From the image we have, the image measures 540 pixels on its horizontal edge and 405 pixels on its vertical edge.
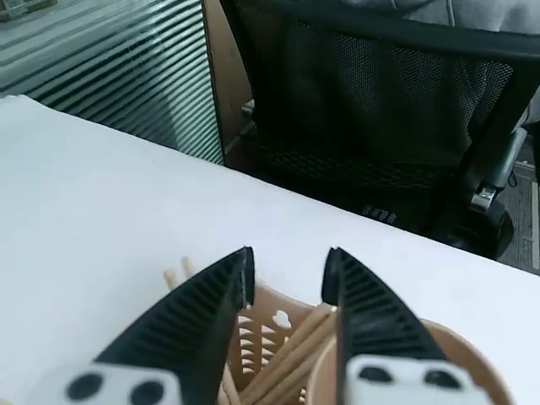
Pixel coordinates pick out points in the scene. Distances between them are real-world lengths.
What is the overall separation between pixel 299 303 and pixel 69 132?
0.48 m

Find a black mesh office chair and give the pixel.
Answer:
(380, 118)

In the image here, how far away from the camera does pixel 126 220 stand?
0.43m

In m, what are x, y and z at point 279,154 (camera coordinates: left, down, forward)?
(-0.002, -0.097, 0.764)

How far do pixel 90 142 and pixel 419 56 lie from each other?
457mm

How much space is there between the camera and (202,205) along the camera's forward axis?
17.91 inches

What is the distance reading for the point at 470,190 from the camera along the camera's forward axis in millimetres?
670

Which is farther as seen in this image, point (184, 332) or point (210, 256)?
point (210, 256)

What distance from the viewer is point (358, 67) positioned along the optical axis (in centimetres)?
54.7

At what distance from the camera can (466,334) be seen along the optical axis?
13.97 inches

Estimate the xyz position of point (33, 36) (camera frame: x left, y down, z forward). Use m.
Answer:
(0.452, -0.306, 0.699)

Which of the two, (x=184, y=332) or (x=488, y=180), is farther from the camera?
(x=488, y=180)

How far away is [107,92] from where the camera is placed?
86.0 cm

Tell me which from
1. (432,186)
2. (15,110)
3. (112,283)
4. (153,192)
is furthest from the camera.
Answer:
(432,186)

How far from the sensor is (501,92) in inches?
20.04

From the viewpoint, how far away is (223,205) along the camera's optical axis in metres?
0.46

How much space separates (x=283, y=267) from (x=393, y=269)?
11.7 cm

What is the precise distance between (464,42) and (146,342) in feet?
1.54
